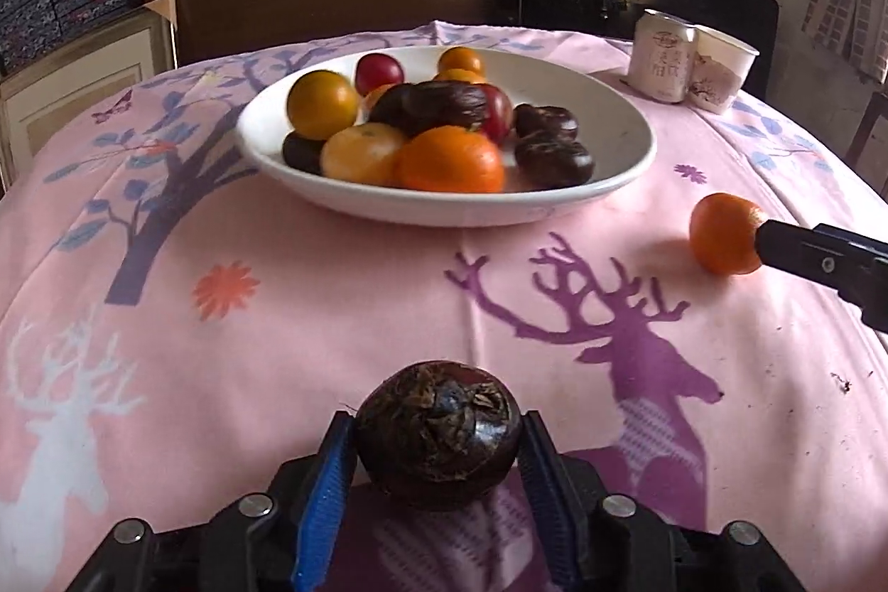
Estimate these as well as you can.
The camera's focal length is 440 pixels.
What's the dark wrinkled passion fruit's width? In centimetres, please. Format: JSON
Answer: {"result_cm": 4.2}
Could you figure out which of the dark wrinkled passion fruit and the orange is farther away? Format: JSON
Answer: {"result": "orange"}
